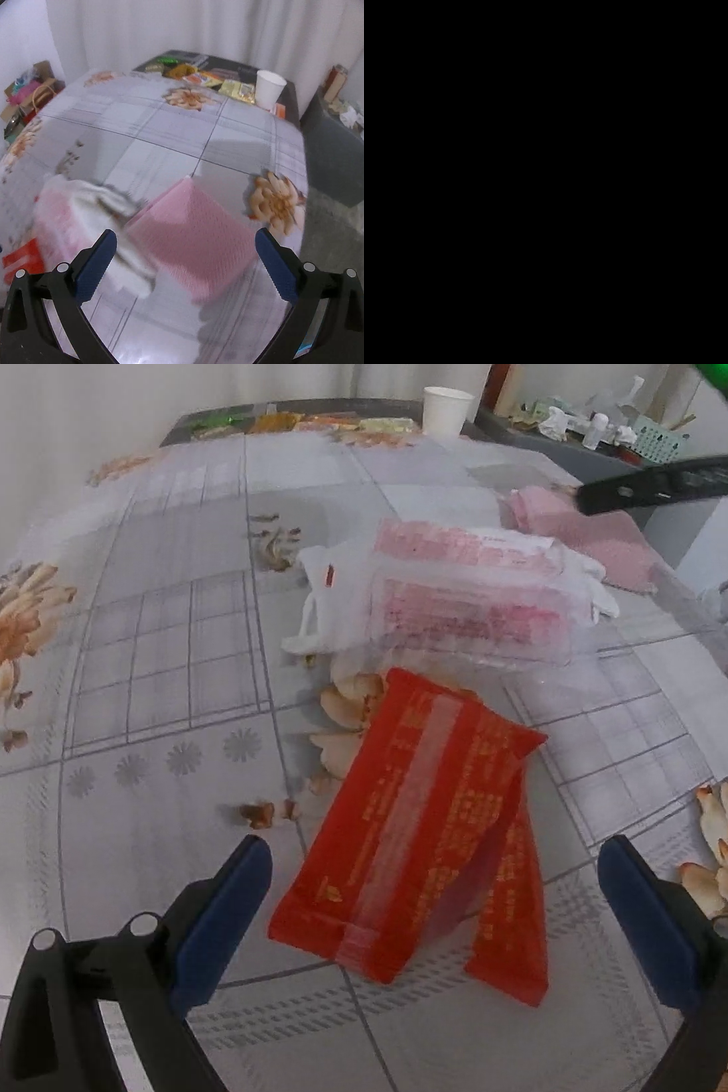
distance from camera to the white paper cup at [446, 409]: 43.1 centimeters
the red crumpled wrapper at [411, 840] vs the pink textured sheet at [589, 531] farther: the pink textured sheet
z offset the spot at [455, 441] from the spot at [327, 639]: 19.2 centimeters
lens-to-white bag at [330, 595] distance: 17.6 centimeters
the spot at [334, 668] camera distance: 17.9 centimeters
